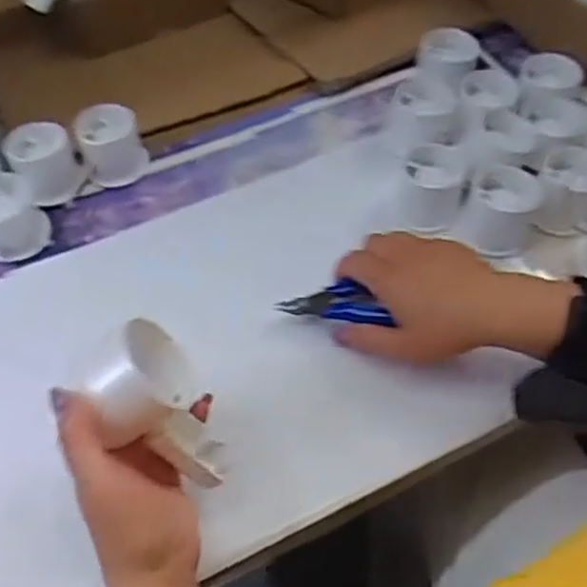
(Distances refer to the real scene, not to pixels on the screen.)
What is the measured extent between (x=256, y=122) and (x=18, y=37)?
0.892ft

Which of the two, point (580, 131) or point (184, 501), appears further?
point (580, 131)

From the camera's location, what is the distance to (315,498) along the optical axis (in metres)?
0.534

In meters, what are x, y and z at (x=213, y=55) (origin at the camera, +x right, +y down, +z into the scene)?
(-0.087, -0.259, 0.761)

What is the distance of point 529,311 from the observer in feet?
1.514

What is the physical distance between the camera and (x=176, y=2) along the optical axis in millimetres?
770

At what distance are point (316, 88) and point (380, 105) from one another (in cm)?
6.5

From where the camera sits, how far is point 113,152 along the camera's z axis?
60.7 centimetres

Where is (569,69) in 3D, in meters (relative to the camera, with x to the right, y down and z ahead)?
(0.247, -0.201, 0.640)

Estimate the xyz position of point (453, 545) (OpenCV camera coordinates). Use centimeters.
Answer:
(14.2, 22.5, 62.0)

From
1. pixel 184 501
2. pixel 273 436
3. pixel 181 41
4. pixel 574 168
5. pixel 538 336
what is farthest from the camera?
pixel 181 41

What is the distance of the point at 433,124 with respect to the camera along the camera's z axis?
2.027 ft

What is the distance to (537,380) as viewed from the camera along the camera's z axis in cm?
44.4

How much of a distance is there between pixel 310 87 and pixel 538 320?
35.0cm

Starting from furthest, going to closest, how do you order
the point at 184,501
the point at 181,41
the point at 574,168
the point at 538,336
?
the point at 181,41
the point at 574,168
the point at 538,336
the point at 184,501

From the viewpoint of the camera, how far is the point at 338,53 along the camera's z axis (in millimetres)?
770

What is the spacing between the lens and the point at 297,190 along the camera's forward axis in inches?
24.71

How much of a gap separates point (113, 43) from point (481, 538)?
629 mm

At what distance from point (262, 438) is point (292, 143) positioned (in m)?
0.283

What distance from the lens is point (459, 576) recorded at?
58.3cm

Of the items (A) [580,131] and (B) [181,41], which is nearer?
(A) [580,131]

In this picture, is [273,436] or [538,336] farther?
[273,436]

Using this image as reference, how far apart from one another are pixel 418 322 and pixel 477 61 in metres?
0.298
